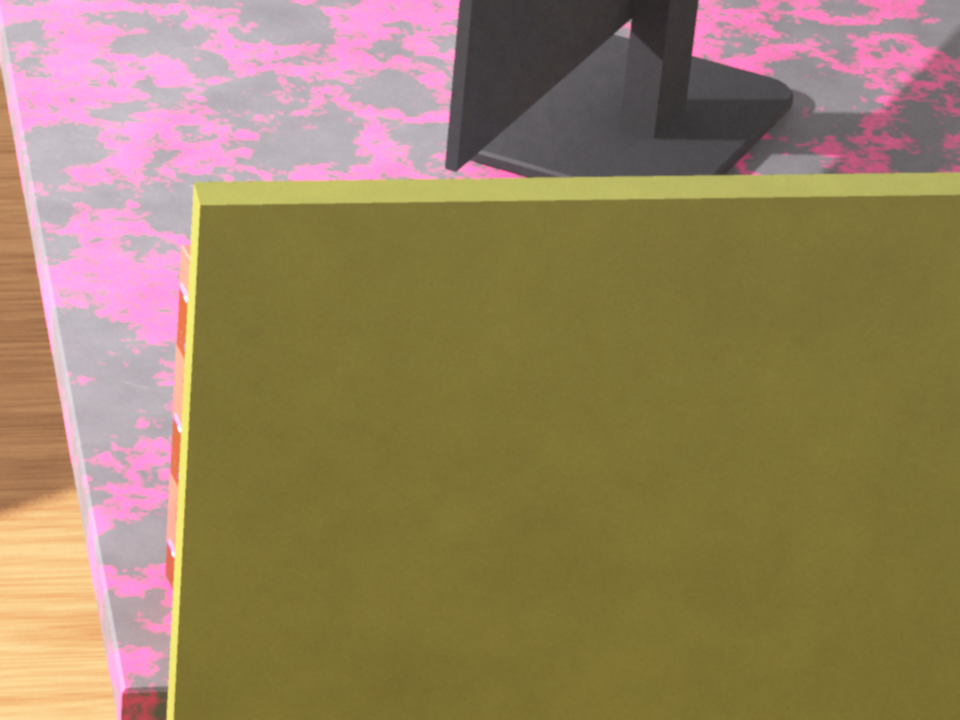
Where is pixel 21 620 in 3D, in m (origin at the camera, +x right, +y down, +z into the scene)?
(-0.403, 0.229, 3.342)

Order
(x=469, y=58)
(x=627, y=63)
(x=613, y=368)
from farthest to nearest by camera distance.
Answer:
(x=627, y=63) → (x=469, y=58) → (x=613, y=368)

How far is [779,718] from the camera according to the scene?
169.9cm

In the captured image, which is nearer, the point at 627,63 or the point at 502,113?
the point at 502,113

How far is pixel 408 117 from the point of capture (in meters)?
2.530

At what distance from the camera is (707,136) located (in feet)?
8.268

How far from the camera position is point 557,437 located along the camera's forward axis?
1.601m

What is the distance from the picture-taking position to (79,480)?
2.128 m

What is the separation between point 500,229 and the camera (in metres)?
1.545

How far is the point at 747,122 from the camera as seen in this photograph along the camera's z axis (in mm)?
2543

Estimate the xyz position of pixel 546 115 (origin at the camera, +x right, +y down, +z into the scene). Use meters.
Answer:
(0.044, -0.163, 2.527)

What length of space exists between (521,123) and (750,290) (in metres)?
0.945

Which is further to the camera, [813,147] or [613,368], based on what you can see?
[813,147]

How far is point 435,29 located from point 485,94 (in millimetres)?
384

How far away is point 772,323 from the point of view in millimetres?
1592

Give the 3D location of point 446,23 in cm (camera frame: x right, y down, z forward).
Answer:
(-2.3, -23.6, 266.5)

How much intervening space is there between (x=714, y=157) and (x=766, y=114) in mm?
81

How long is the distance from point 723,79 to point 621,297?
104.6cm

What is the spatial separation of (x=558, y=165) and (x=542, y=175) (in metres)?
0.013

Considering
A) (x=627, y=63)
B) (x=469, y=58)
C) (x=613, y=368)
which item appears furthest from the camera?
(x=627, y=63)

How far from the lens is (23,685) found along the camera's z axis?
3.257m

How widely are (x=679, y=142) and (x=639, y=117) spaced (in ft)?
0.102
